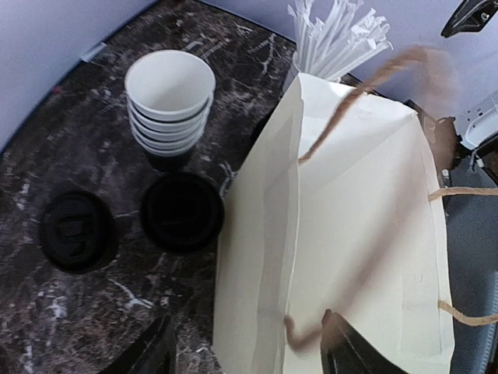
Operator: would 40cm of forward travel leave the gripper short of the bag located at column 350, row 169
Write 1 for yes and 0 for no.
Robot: 0
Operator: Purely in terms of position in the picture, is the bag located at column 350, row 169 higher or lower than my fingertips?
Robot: higher
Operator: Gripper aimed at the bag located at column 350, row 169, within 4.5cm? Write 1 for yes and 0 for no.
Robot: 0
